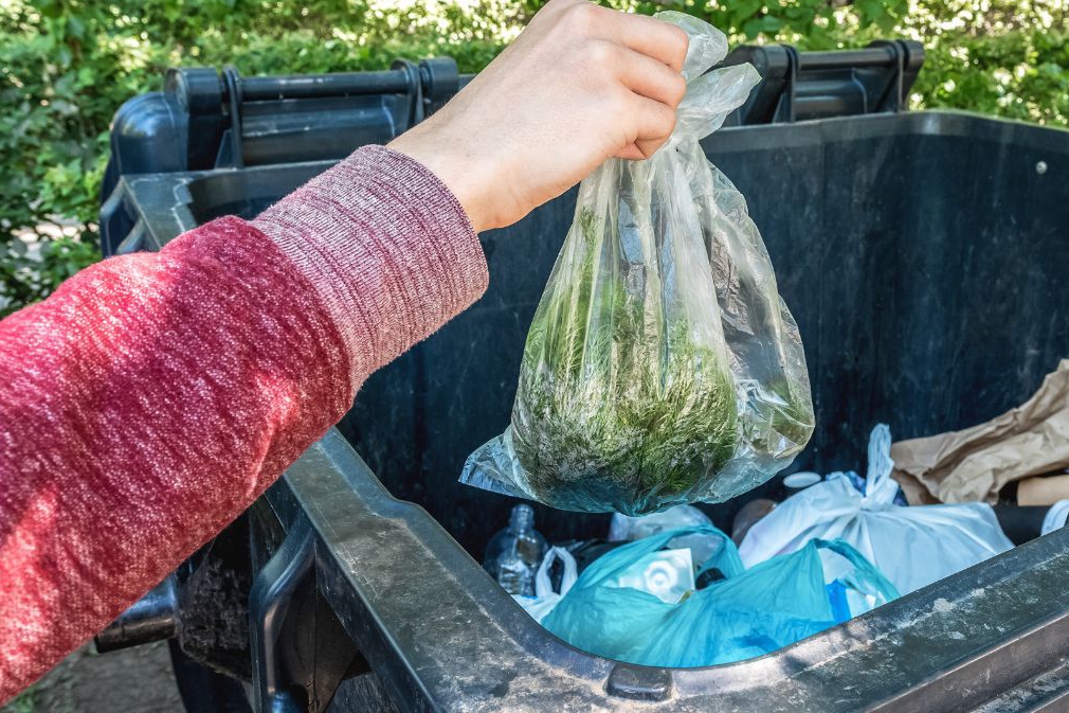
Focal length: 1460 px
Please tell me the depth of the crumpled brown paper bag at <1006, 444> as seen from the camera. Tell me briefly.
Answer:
Roughly 1659 millimetres from the viewpoint.
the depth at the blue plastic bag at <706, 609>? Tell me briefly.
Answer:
Estimated at 1020 millimetres.
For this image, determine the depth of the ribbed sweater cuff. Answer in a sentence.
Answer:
I'd estimate 733 millimetres.
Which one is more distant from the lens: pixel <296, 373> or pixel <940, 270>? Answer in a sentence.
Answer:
I think pixel <940, 270>.
